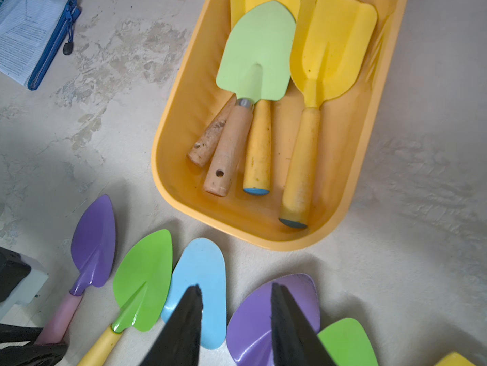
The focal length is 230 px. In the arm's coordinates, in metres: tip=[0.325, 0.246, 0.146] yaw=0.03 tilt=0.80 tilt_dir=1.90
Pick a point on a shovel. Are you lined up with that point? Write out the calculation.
Shovel: pixel (92, 246)
Spot straight below the gripper: (276, 268)
Error right in the image ≈ -0.210 m
Error up in the image ≈ 0.017 m
Image right, in the arm's axes = (cos(yaw), sin(yaw)) = (cos(0.03), sin(0.03)) = (1.000, 0.030)
Image up, in the arm's axes = (-sin(yaw), cos(yaw)) = (-0.030, 1.000)
Move = error right × image right + error up × image up = -0.210 × (1.000, 0.030) + 0.017 × (-0.030, 1.000) = (-0.211, 0.011) m
Goal = tip + move = (0.325, 0.246) + (-0.211, 0.011) = (0.114, 0.257) m
Length of the move = √((-0.211)² + 0.011²) = 0.211 m
Lined up (within 0.02 m)? 0.211 ≥ 0.02, so no
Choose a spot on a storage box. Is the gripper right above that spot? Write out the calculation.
Storage box: pixel (198, 73)
Spot straight below the gripper: (276, 268)
Error right in the image ≈ -0.063 m
Error up in the image ≈ 0.172 m
Image right, in the arm's axes = (cos(yaw), sin(yaw)) = (cos(0.03), sin(0.03)) = (1.000, 0.030)
Image up, in the arm's axes = (-sin(yaw), cos(yaw)) = (-0.030, 1.000)
Move = error right × image right + error up × image up = -0.063 × (1.000, 0.030) + 0.172 × (-0.030, 1.000) = (-0.068, 0.170) m
Goal = tip + move = (0.325, 0.246) + (-0.068, 0.170) = (0.257, 0.416) m
Length of the move = √((-0.068)² + 0.170²) = 0.183 m
Lined up (within 0.02 m)? 0.183 ≥ 0.02, so no
